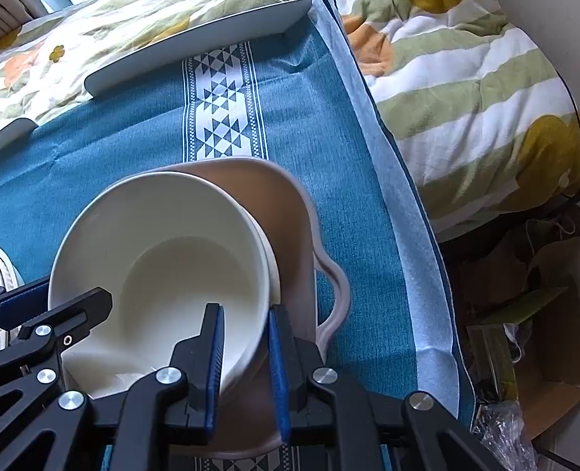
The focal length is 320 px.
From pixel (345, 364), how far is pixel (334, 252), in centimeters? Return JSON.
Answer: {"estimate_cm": 6.9}
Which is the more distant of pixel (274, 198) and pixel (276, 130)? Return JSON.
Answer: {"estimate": "pixel (276, 130)"}
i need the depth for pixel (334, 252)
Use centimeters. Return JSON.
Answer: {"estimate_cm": 20.0}
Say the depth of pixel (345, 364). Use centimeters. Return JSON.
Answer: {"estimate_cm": 17.6}
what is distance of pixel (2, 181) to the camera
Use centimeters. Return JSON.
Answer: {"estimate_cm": 29.5}
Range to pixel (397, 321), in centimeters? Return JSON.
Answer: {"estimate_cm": 17.9}
